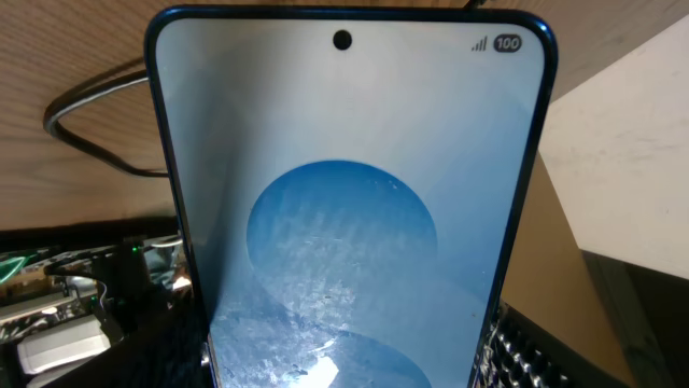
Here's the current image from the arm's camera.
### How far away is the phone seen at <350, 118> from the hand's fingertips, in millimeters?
55 mm

